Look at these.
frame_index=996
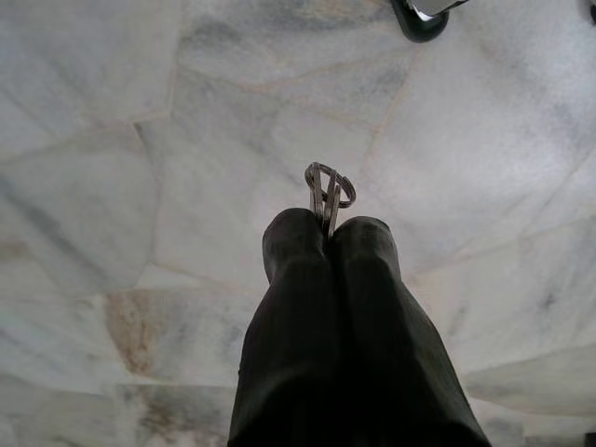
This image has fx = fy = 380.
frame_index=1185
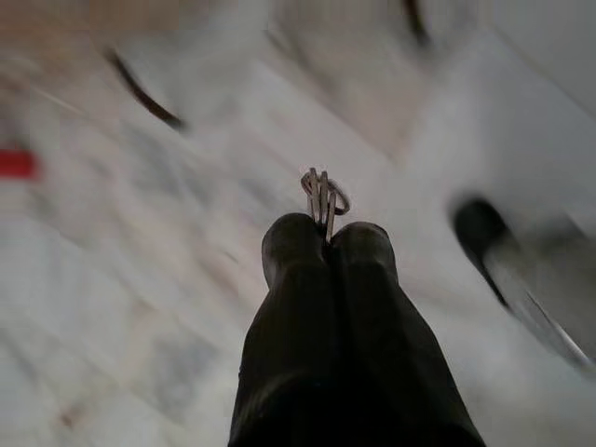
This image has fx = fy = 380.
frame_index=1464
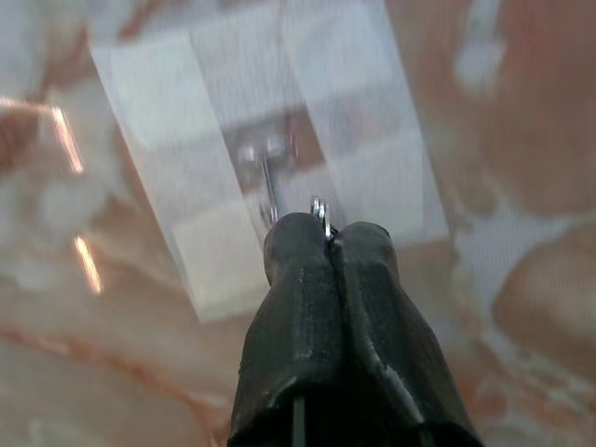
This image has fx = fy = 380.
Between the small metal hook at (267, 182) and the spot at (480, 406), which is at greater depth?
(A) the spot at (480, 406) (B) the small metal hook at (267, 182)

A

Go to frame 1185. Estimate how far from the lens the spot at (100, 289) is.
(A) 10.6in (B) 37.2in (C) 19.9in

B

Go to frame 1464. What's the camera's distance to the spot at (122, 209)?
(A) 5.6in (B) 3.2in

A

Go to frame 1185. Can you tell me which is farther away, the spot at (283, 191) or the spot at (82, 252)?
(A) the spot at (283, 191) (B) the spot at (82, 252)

B

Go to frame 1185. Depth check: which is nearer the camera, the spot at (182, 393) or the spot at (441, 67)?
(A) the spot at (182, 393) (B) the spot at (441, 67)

B

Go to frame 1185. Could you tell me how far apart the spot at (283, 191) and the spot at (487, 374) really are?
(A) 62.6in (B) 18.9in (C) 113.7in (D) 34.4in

B

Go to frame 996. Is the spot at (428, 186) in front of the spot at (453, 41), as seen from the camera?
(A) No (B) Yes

A

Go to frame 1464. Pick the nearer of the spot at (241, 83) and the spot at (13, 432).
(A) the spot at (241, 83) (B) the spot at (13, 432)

A

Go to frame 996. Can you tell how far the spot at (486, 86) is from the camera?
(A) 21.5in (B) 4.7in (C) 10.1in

A

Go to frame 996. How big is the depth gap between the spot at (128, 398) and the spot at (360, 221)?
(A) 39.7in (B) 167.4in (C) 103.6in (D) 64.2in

A

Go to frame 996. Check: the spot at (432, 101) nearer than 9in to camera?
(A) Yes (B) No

B

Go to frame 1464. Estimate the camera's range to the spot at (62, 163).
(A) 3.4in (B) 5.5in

B

